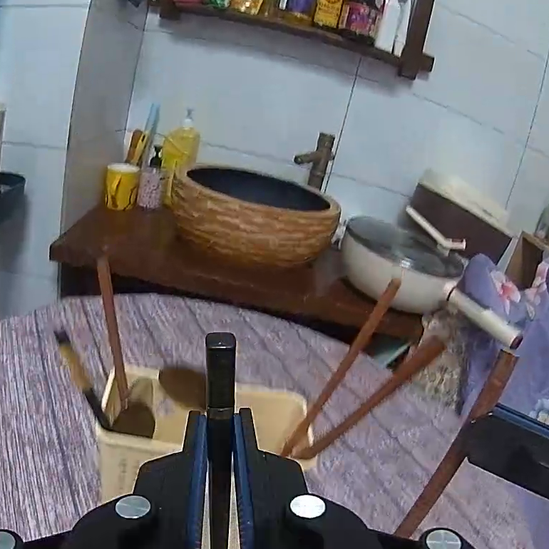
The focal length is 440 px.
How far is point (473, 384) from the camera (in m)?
0.805
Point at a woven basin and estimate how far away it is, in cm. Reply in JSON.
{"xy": [248, 217], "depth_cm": 80.2}
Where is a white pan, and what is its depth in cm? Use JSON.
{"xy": [379, 253], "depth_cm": 81.0}
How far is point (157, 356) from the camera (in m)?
0.576
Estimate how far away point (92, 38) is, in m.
0.722
